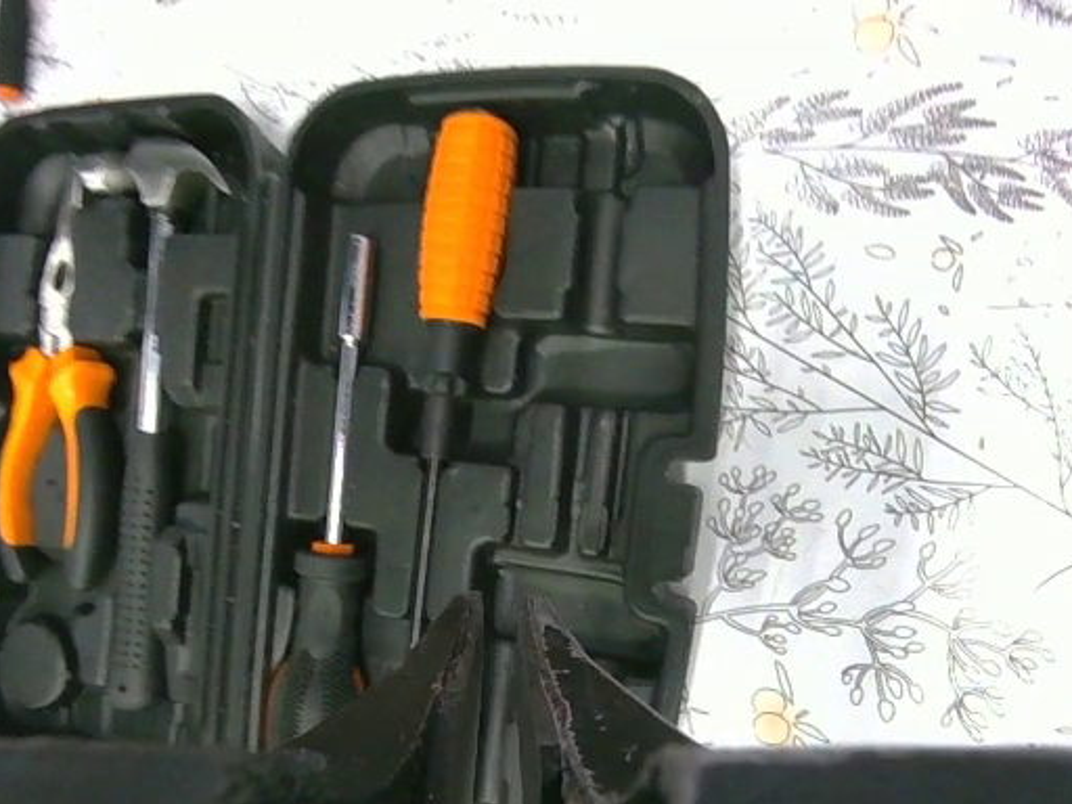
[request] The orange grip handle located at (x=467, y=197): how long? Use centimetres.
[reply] 6.3
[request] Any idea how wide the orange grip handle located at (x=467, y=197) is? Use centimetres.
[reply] 2.6
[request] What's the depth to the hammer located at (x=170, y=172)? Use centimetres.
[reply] 29.1
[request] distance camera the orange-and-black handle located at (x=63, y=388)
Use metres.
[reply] 0.308
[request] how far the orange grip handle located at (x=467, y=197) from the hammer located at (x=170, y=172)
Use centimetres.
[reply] 12.2
